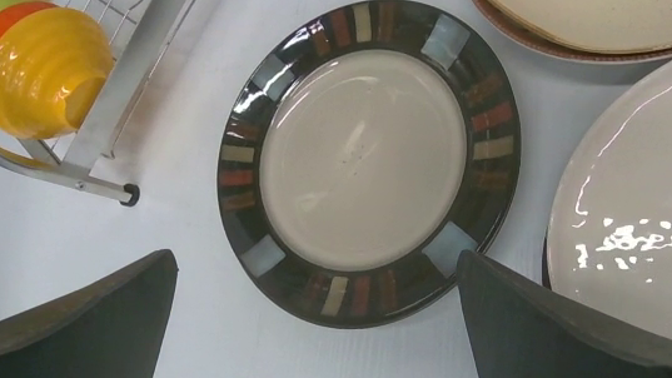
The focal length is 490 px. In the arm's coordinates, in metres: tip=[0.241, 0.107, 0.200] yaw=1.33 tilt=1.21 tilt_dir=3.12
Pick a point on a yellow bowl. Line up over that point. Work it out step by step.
Yellow bowl: at (46, 69)
Where the gripper would land: (464, 304)
Gap right in the picture ~ -0.288 m
Gap up in the picture ~ 0.189 m
Picture right, in the arm's axes = (cos(yaw), sin(yaw)) = (cos(1.33), sin(1.33)) = (0.238, 0.971)
Picture up, in the arm's axes = (-sin(yaw), cos(yaw)) = (-0.971, 0.238)
Move = gap right * picture right + gap up * picture up = -0.288 * (0.238, 0.971) + 0.189 * (-0.971, 0.238) = (-0.252, -0.235) m
Goal = tip + move = (0.241, 0.107) + (-0.252, -0.235) = (-0.011, -0.128) m
Length of the move = sqrt((-0.252)**2 + (-0.235)**2) = 0.345 m
Lined up to begin with (within 0.02 m)? 0.345 >= 0.02, so no
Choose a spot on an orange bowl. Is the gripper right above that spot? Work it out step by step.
Orange bowl: at (13, 13)
Where the gripper would land: (464, 304)
Gap right in the picture ~ -0.331 m
Gap up in the picture ~ 0.249 m
Picture right, in the arm's axes = (cos(yaw), sin(yaw)) = (cos(1.33), sin(1.33)) = (0.238, 0.971)
Picture up, in the arm's axes = (-sin(yaw), cos(yaw)) = (-0.971, 0.238)
Move = gap right * picture right + gap up * picture up = -0.331 * (0.238, 0.971) + 0.249 * (-0.971, 0.238) = (-0.321, -0.262) m
Goal = tip + move = (0.241, 0.107) + (-0.321, -0.262) = (-0.080, -0.155) m
Length of the move = sqrt((-0.321)**2 + (-0.262)**2) = 0.414 m
Lined up (within 0.02 m)? 0.414 >= 0.02, so no
